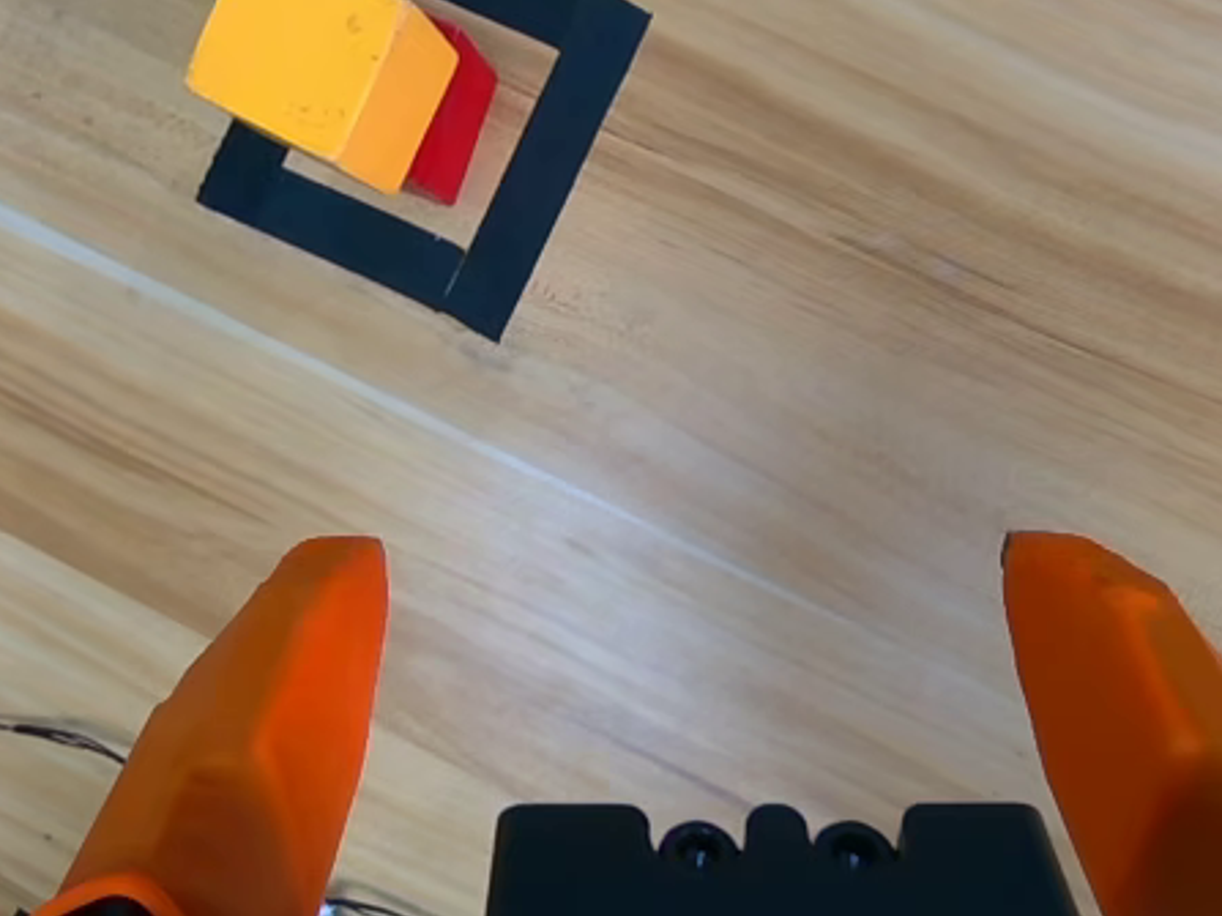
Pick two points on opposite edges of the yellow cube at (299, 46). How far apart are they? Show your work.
True size ≈ 5.2 cm
Opposite edges: (218, 6), (433, 114)
Size in pixels = √((433 - 218)² + (114 - 6)²) = 241 px
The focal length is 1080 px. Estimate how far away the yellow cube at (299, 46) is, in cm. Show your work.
Distance from the camera = focal length × true size / size in pixels = 1080 × 5.2 / 241 = 23.3 cm
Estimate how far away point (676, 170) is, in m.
0.304
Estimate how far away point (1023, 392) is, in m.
0.299
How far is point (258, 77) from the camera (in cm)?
23.3
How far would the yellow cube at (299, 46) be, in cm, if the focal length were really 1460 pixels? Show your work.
Distance from the camera = focal length × true size / size in pixels = 1460 × 5.2 / 241 = 31.5 cm
